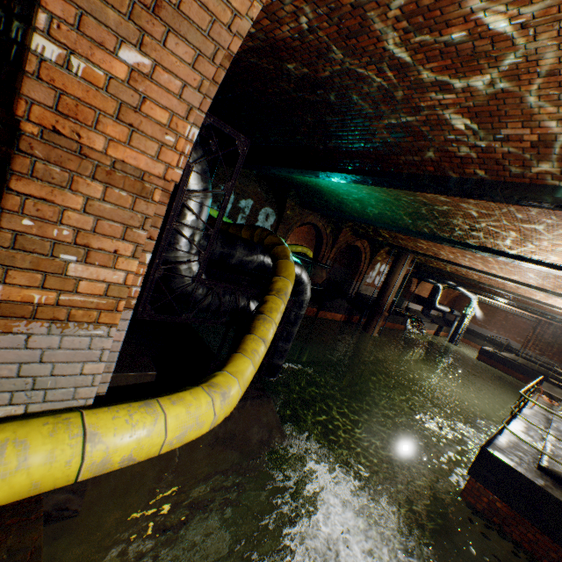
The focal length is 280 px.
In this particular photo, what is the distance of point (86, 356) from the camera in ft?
5.94

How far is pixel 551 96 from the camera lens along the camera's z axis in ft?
9.29

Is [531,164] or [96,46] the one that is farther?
[531,164]

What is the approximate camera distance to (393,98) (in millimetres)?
3879

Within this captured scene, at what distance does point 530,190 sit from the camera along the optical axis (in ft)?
13.0

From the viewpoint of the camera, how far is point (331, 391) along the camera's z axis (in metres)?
17.3

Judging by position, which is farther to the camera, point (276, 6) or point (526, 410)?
point (526, 410)

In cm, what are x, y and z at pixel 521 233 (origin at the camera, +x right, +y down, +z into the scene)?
(589, -117, 689)

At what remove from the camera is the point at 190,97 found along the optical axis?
155cm

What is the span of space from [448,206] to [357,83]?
4798 millimetres

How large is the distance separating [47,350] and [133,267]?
26.7 inches

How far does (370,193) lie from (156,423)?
8769 millimetres

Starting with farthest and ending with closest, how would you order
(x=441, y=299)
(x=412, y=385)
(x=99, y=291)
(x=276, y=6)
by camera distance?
(x=441, y=299)
(x=412, y=385)
(x=276, y=6)
(x=99, y=291)

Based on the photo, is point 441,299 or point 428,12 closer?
point 428,12

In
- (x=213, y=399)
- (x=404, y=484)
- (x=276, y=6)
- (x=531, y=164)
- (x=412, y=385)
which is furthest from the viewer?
(x=412, y=385)

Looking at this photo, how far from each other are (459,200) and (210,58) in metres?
6.77

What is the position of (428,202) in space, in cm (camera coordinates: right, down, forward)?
(398, -211, 755)

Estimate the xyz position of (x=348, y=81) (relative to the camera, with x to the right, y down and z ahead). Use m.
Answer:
(0.94, -2.79, 3.92)

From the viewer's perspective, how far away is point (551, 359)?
972 inches

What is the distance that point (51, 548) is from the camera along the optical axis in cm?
186

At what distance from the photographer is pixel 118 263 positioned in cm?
173

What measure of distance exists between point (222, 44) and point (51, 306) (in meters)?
1.70

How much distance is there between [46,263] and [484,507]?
8272 millimetres
